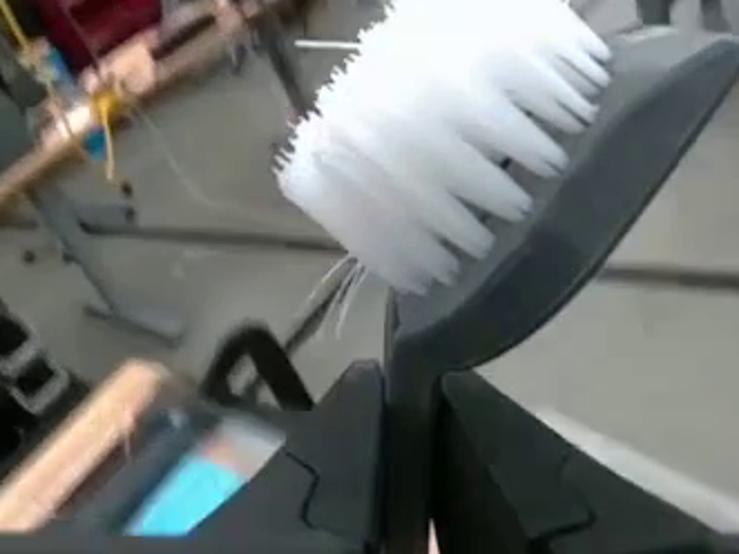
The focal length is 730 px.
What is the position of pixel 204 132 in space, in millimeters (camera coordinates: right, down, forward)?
(-951, -826, 4074)

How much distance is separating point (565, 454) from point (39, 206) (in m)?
2.72

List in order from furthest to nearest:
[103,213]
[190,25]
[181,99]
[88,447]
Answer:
[181,99]
[103,213]
[190,25]
[88,447]

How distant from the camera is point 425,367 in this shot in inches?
3.58

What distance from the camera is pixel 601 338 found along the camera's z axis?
1728 millimetres

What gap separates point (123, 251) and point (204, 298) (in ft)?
2.60

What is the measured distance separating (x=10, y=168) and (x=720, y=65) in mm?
2200

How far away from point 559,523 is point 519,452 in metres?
0.01

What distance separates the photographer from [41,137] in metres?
2.09

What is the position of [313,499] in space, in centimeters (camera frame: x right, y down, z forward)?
(-0.5, 2.0, 6.4)

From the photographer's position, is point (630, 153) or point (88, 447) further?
point (88, 447)

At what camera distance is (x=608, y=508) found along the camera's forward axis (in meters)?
0.06

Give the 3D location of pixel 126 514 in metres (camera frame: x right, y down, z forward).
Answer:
(-0.183, 0.178, 0.533)

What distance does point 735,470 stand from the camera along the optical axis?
4.408 feet

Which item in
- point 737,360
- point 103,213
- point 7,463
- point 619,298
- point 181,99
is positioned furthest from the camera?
point 181,99

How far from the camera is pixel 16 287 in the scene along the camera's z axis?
3.25 meters

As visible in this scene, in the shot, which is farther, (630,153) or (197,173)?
(197,173)

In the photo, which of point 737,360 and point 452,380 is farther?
point 737,360

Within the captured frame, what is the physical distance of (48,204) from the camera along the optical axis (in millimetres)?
2504

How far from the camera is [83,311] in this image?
9.224 ft

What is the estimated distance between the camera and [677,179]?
2.11 m

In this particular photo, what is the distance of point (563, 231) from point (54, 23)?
16.024 feet

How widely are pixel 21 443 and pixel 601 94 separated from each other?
7.642 feet
